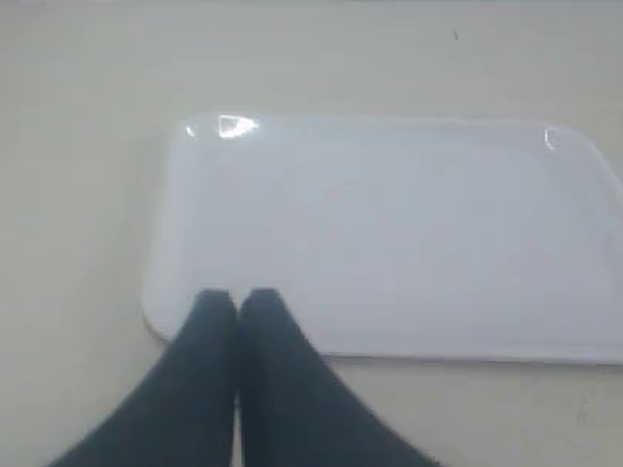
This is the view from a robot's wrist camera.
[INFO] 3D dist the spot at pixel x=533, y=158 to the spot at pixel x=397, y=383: 20.4 cm
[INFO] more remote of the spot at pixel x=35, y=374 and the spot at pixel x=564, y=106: The spot at pixel x=564, y=106
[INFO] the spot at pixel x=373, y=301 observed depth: 38.2 cm
